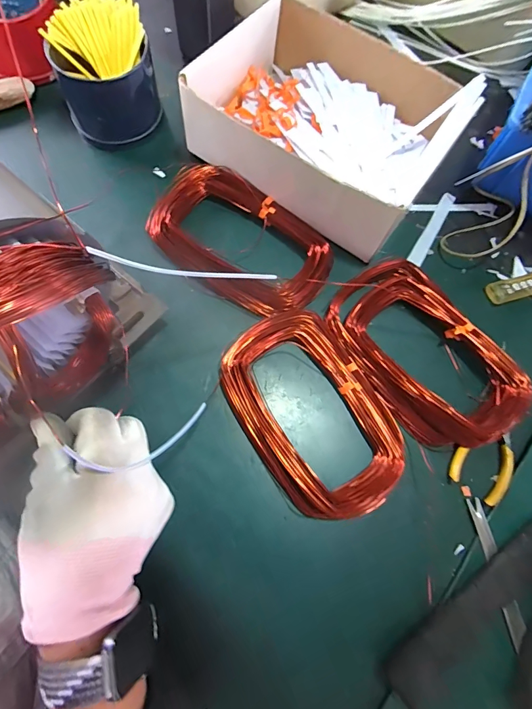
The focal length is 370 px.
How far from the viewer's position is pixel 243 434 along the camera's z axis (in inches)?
12.81

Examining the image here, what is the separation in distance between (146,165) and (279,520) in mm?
391

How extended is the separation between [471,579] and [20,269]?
0.369 meters

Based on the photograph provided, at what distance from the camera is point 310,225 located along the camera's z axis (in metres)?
0.387

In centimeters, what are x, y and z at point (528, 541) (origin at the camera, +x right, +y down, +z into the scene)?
(20.6, 14.9, 30.4)

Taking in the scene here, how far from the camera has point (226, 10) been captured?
0.433 meters

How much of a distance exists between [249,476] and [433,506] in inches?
6.22

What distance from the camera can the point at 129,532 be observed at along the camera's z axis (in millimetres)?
215

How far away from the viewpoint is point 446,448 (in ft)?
1.106

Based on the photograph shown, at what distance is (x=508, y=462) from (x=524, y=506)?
3.5 cm

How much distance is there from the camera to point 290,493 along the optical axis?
12.20 inches

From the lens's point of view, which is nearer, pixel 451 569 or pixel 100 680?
pixel 100 680

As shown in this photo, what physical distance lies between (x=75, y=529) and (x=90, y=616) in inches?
2.07

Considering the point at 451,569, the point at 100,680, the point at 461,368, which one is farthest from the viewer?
the point at 461,368

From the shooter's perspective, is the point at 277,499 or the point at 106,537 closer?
the point at 106,537

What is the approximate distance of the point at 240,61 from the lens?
402 mm

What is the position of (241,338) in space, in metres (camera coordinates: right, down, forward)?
(-0.024, -0.014, 0.332)

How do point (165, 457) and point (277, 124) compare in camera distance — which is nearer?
point (165, 457)

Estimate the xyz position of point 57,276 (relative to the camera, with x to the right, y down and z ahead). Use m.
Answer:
(-0.098, -0.036, 0.168)

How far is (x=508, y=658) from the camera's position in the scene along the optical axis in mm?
290

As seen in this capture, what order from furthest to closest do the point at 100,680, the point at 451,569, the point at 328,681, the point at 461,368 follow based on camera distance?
the point at 461,368 → the point at 451,569 → the point at 328,681 → the point at 100,680

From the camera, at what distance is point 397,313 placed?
1.235 ft

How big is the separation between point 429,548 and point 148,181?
44.7 centimetres
